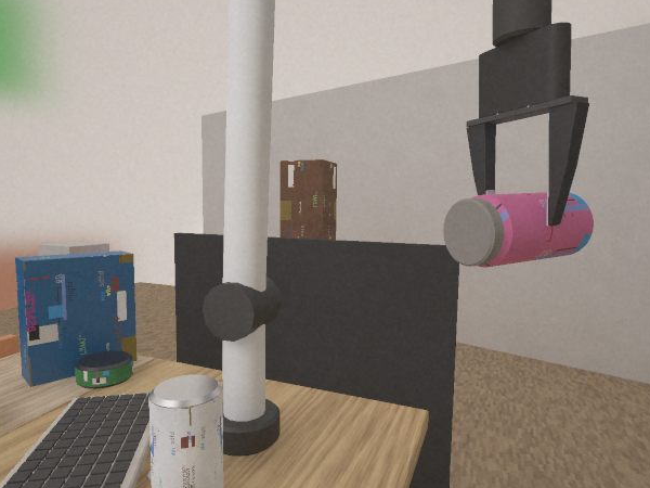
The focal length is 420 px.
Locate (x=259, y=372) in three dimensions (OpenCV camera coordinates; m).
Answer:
(-0.080, 0.157, 0.507)

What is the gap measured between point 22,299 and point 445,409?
832 millimetres

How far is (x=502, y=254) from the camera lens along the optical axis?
14.31 inches

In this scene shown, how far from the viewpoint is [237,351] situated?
1.617 feet

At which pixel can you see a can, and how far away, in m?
(104,369), 0.658 m

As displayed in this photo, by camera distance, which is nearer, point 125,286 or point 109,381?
point 109,381

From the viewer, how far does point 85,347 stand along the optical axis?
71.4 cm

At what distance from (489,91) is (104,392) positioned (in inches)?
26.80

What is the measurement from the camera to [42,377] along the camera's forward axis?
0.673 meters

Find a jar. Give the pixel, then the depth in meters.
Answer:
(514, 229), 0.356 meters

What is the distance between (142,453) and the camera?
46.9 cm

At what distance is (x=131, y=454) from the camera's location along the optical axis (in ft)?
1.513

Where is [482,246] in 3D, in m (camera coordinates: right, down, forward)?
(0.137, 0.002, 0.360)

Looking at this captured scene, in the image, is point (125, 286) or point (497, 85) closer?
point (497, 85)

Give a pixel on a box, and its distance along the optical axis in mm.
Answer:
[73, 310], 697 mm

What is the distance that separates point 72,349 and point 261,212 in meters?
0.464

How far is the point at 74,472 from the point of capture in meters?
0.430

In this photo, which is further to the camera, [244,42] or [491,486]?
[491,486]

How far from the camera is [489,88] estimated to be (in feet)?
1.349

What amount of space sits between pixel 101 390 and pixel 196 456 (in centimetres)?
37.4
